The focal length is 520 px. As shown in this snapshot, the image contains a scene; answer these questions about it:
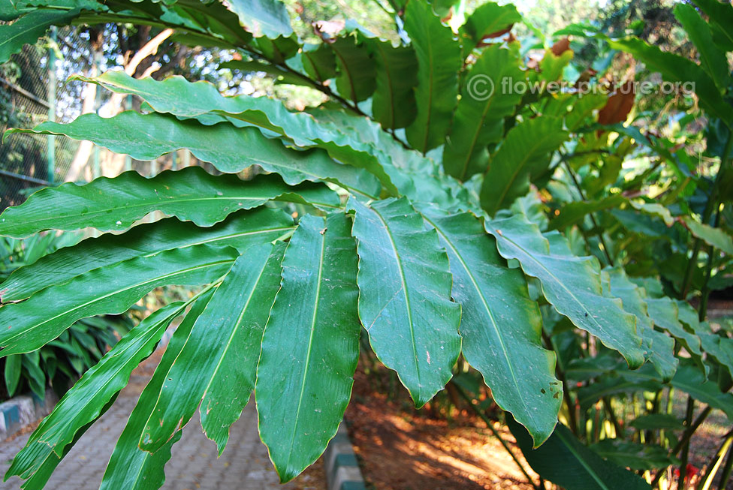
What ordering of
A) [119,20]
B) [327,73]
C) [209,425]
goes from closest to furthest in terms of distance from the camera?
[209,425] → [119,20] → [327,73]

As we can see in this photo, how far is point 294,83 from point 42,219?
139 cm

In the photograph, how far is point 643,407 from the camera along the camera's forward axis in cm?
447

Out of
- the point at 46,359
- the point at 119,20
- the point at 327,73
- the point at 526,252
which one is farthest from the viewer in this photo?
the point at 46,359

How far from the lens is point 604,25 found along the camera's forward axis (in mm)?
5949

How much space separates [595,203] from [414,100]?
78 centimetres

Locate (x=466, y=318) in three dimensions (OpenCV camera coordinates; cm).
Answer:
(17, 13, 89)

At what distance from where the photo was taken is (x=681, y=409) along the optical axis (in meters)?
4.85

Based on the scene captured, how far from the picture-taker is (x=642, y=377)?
182 cm

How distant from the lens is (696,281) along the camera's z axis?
2440mm

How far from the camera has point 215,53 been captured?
912 cm

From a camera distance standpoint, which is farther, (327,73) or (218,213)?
(327,73)

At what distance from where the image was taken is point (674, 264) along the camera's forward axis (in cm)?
248

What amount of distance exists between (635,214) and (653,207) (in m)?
0.62

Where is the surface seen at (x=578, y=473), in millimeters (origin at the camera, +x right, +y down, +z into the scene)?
(618, 667, 1518)

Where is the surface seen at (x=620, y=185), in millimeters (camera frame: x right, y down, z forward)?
(1710, -399, 3509)

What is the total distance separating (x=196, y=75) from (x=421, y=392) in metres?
9.58

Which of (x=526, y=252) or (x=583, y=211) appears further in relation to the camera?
(x=583, y=211)

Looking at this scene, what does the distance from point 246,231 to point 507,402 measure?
58 centimetres

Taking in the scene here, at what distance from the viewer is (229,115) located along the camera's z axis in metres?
1.14

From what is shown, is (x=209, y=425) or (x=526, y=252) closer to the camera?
(x=209, y=425)

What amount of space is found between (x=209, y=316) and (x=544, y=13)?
17453mm

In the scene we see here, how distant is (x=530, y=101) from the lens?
228 centimetres
